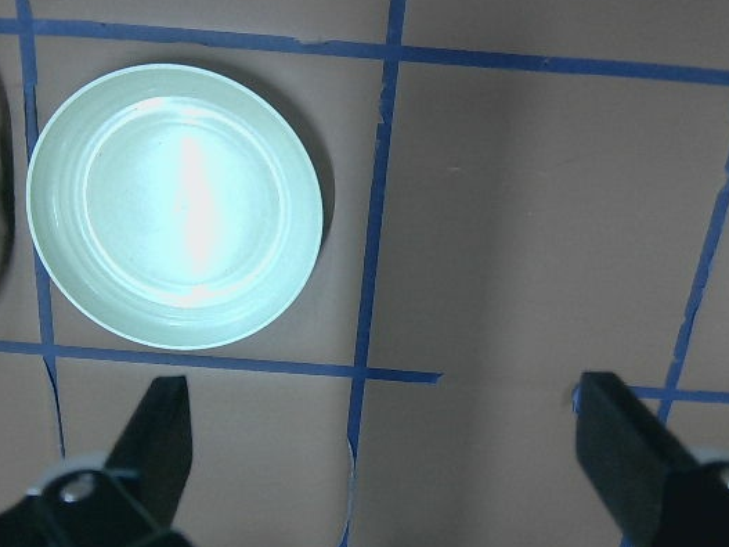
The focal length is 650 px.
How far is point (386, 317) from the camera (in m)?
0.48
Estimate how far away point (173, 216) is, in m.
0.45
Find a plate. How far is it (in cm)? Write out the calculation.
Location: (176, 198)
Edge pixels: (26, 206), (321, 206)
Span in pixels = 321 - 26 = 295 px
Physical span ≈ 19.5 cm
Depth = focal length · physical span / span in pixels = 650 · 19.5 / 295 = 43.0 cm
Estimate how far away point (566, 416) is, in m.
0.50
